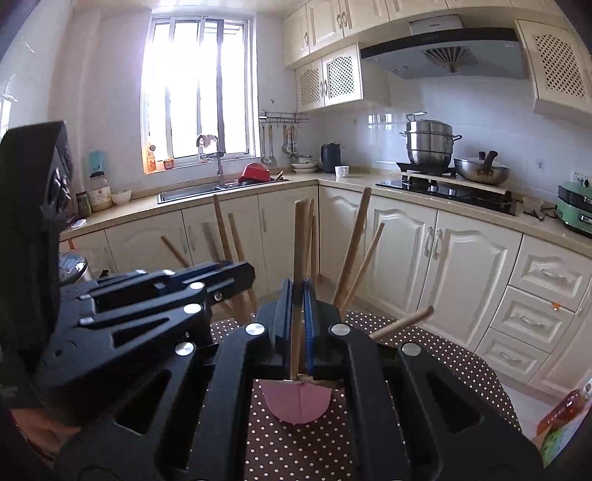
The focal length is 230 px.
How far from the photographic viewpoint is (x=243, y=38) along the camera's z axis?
1.496 meters

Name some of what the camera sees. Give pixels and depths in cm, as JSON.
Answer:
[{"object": "pink paper cup", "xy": [297, 405], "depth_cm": 17.2}]

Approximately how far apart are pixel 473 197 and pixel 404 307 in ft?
2.237

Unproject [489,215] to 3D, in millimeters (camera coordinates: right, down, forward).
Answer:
(731, -49, 642)

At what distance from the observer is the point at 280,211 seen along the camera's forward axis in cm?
135.8

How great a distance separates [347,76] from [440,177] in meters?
0.960

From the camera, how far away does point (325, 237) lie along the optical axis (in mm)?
1538

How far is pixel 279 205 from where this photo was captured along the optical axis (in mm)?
1344

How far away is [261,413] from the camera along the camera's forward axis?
20.6 centimetres

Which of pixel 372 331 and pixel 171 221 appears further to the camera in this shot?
pixel 171 221

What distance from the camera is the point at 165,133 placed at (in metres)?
1.389

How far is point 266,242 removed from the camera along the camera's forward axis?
1355 mm

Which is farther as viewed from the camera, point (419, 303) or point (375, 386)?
point (419, 303)

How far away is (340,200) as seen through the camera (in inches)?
52.99

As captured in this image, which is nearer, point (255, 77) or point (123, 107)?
point (123, 107)

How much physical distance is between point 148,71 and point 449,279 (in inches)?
90.36

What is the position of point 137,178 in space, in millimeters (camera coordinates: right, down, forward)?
(-1101, -344, 1271)

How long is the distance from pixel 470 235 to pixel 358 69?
1.225 m
